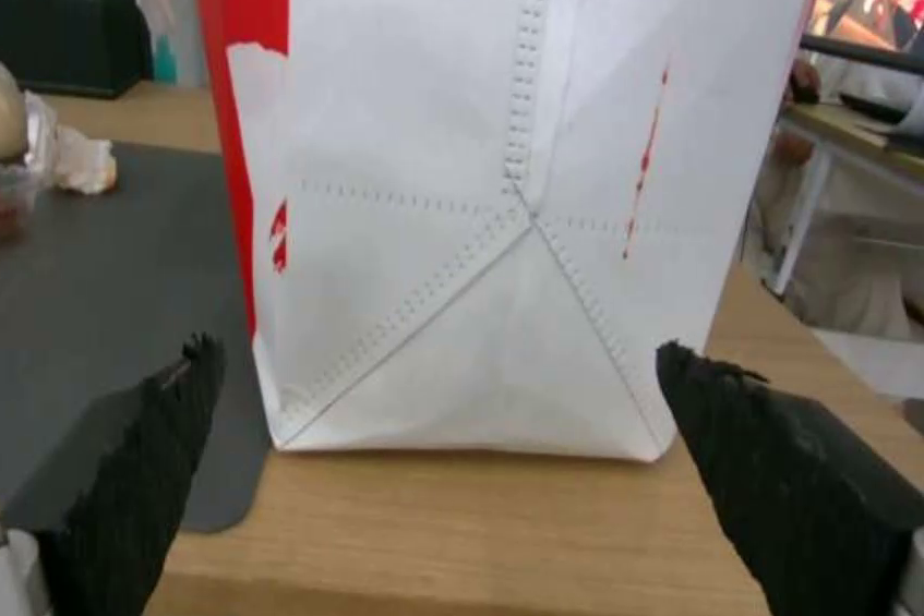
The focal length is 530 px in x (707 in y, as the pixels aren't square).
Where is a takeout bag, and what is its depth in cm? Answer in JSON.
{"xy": [493, 165], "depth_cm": 21.3}
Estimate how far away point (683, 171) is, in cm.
21.9
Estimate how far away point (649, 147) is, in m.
0.21
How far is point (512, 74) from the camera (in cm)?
20.2
